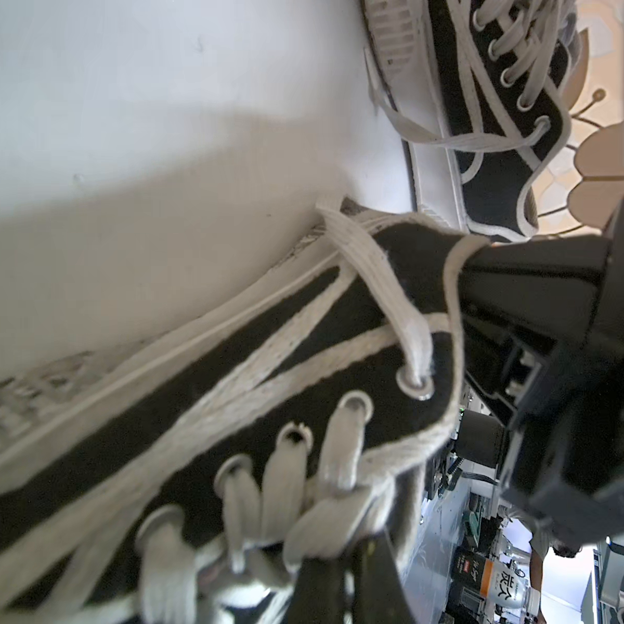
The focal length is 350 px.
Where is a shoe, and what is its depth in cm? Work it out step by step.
Pixel: (470, 68)
Edge pixels: (390, 120), (570, 120)
Size in pixels = 570 - 390 = 180 px
Physical size ≈ 9.2 cm
Distance = focal length * physical size / size in pixels = 350 * 9.2 / 180 = 17.9 cm
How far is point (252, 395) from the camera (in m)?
0.088
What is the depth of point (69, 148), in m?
0.073
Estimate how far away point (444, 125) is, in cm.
18.9
